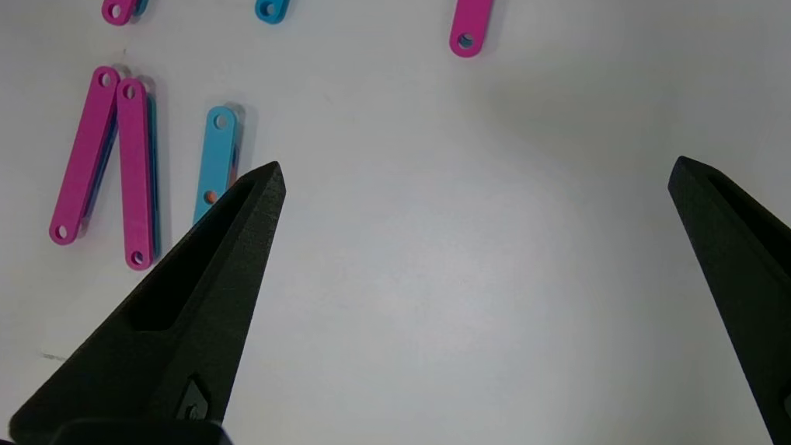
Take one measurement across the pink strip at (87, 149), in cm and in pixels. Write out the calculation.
Physical span ≈ 12.9 cm
Endpoints: (61, 244), (111, 68)
Apparent span = √((111 - 61)² + (244 - 68)²) = 183 px
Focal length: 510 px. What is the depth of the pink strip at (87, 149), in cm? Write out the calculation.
Depth = focal length × physical span / apparent span = 510 × 12.9 / 183 = 36.0 cm
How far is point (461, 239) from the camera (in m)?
0.313
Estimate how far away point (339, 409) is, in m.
0.334
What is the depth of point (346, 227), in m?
0.325
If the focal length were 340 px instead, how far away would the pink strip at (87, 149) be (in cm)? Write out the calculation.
Depth = focal length × physical span / apparent span = 340 × 12.9 / 183 = 24.0 cm
